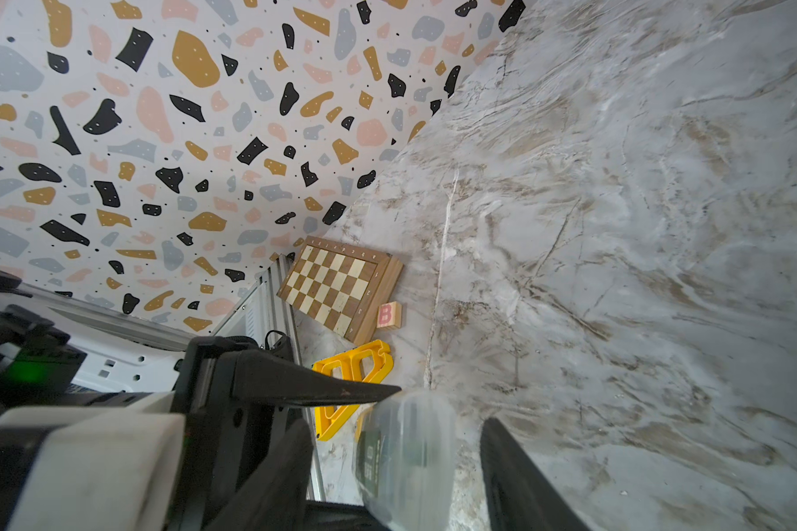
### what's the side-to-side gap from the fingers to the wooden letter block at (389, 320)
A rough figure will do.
left 1 centimeter

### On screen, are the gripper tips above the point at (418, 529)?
yes

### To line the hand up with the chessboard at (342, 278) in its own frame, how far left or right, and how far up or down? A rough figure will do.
left 9 centimeters; down 13 centimeters

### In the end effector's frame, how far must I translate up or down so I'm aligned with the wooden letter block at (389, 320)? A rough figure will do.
down 14 centimeters

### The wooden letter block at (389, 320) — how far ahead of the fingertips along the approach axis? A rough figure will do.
25 centimeters

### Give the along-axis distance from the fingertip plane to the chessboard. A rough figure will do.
33 centimeters

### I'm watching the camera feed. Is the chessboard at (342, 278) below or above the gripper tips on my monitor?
above

